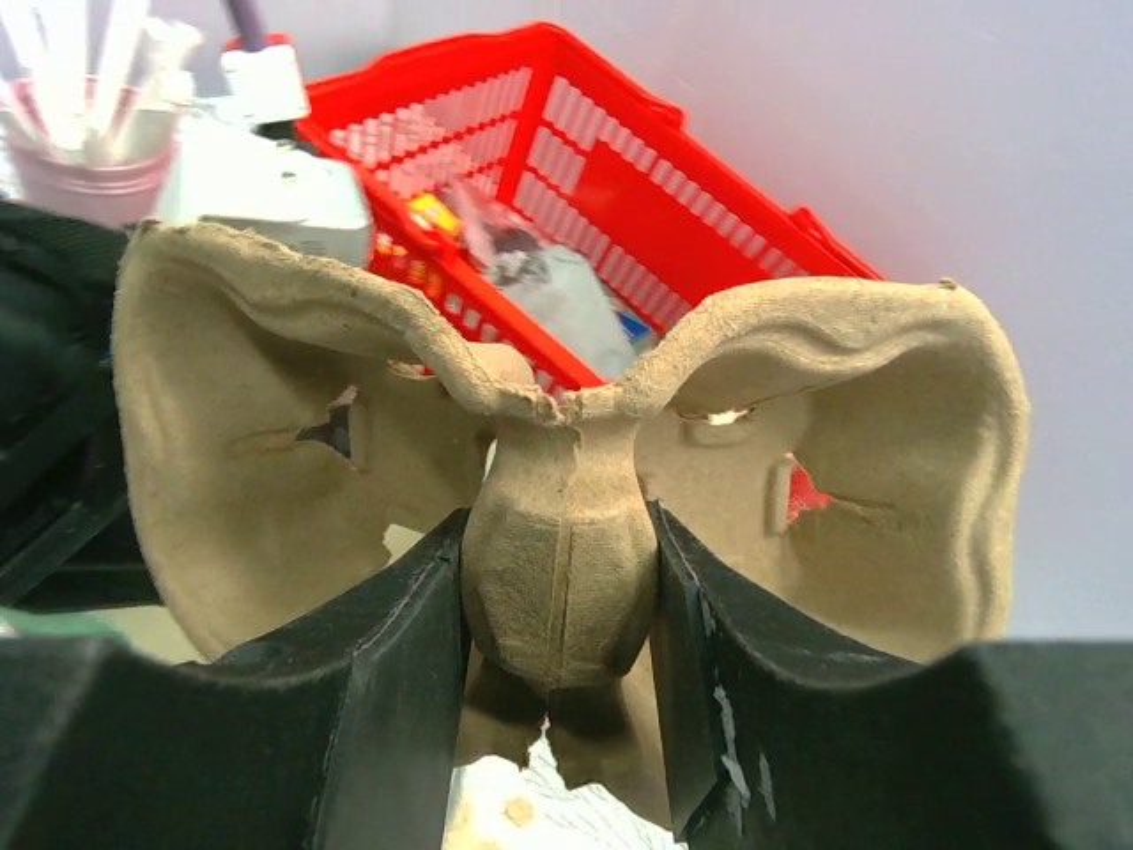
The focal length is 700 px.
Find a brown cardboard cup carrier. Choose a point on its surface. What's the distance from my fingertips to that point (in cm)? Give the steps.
Where the fingertips would meet: at (560, 522), depth: about 14.9 cm
Brown cardboard cup carrier: at (887, 385), depth: about 15.0 cm
Ahead = object depth - fingertip depth = 15.0 - 14.9 = 0.1 cm
Right of the fingertips: about 7.1 cm
Down from the fingertips: about -2.9 cm
Distance = sqrt(ahead^2 + right^2 + down^2) = sqrt(0.1^2 + 7.1^2 + (-2.9)^2) = 7.7 cm
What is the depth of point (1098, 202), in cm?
48.9
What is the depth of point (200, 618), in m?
0.15
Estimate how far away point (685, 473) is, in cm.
17.3
